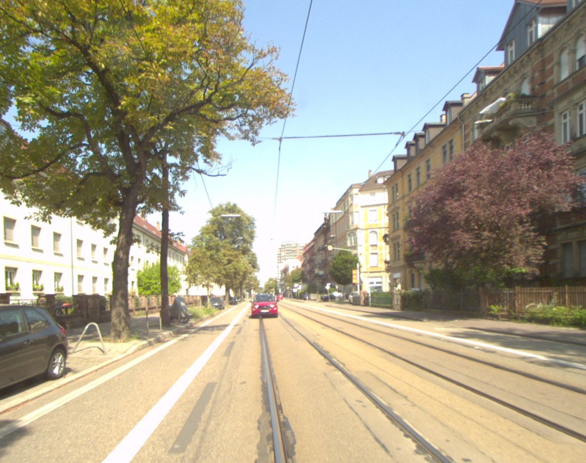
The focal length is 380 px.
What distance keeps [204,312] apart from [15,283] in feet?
43.1

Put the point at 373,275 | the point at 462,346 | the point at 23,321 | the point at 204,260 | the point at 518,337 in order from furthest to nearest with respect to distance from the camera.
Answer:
the point at 373,275
the point at 204,260
the point at 518,337
the point at 462,346
the point at 23,321

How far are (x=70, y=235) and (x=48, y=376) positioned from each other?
25.9m

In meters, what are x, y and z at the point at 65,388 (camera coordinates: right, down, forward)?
(-4.43, 2.99, 6.47)

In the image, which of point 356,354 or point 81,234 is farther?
point 81,234

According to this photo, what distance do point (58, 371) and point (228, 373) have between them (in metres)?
3.42

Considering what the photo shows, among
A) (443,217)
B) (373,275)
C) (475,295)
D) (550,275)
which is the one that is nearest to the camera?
(443,217)

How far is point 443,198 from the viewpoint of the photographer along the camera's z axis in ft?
71.5

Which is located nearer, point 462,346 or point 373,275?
point 462,346

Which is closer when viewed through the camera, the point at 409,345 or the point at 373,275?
the point at 409,345

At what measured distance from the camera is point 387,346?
10.3 metres

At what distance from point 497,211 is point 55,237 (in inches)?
1092

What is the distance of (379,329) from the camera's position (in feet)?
48.6

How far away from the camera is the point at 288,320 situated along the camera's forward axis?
19.5 metres

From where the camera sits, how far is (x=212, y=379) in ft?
23.2

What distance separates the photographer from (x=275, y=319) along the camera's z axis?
20423 mm

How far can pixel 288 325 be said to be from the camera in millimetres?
17314

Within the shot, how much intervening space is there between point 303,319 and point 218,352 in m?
10.1

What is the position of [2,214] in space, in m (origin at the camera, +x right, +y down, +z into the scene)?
(-16.99, -1.10, 20.66)

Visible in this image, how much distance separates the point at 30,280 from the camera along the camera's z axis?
22.4m

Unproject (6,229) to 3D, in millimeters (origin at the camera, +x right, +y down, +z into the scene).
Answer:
(-17188, -204, 21102)

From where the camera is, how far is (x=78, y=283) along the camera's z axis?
95.2ft

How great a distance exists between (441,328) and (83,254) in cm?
2837
